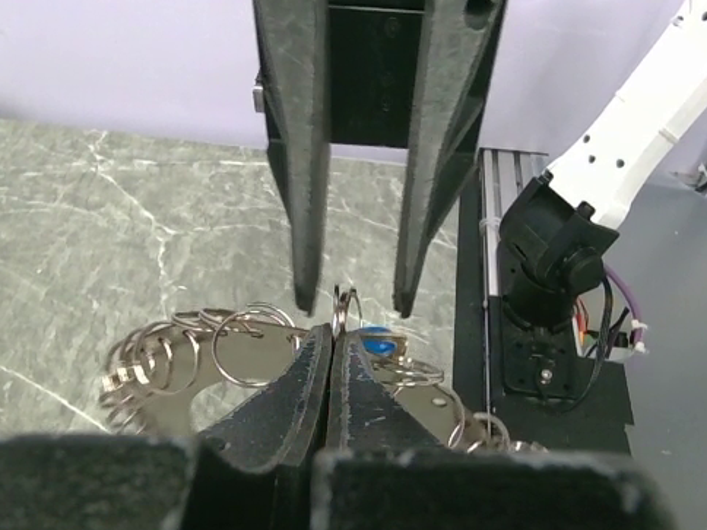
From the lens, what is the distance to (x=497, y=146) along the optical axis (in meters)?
0.784

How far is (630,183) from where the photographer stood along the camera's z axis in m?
0.435

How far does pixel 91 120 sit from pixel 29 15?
15.3 centimetres

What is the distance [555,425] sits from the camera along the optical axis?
1.584 ft

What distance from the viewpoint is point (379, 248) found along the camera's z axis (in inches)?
25.16

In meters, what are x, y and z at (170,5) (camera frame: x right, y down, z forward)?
(-0.224, -0.318, 0.703)

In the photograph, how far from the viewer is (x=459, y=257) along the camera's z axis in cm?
63.7

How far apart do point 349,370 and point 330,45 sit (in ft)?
0.364

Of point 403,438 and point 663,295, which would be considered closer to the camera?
point 403,438

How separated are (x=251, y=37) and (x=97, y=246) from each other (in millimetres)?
318

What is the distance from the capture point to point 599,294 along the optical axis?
1.916 ft

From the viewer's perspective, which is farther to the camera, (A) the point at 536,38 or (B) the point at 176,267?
(A) the point at 536,38

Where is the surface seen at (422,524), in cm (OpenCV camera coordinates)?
(0.4, 1.4, 3.1)

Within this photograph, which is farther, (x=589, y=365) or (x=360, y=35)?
(x=589, y=365)

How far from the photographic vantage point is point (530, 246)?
47.6 centimetres

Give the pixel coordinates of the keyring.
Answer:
[345,307]

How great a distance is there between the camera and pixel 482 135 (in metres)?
0.774

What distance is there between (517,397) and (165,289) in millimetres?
359
